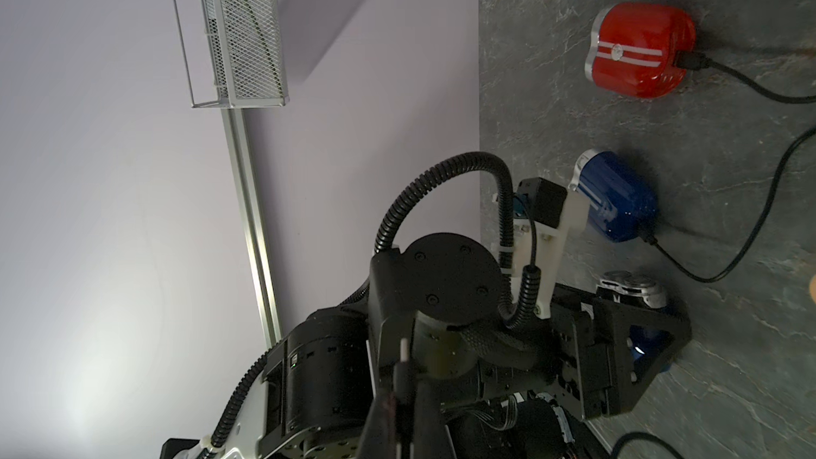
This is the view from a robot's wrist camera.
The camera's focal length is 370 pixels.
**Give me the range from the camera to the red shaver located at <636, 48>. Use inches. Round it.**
Roughly 10 in from the viewpoint.

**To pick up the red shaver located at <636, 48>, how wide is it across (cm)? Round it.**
Just about 6 cm.

